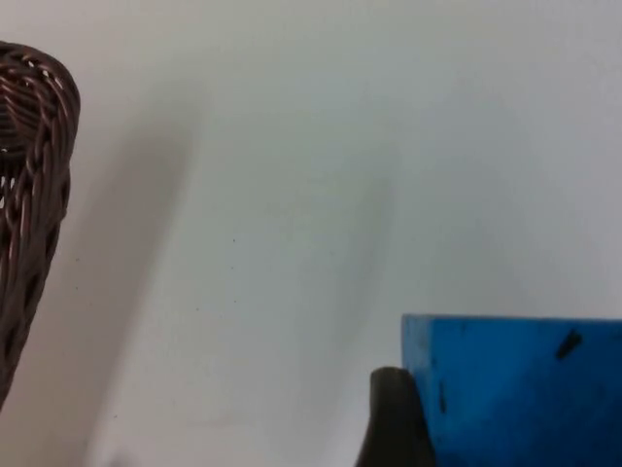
the large blue block located at (514, 379)–pixel (476, 159) distance: 351 millimeters
Distance (pixel (26, 72), pixel (543, 418)): 286 millimeters
farther of pixel (476, 159) and the large blue block located at (514, 379): pixel (476, 159)
closer: pixel (543, 418) or pixel (298, 329): pixel (543, 418)
depth at pixel (86, 239): 436 millimeters
viewer distance to pixel (543, 286): 382 millimeters
depth to pixel (230, 449): 370 millimeters
pixel (298, 329) / pixel (543, 286) distance: 160 millimeters
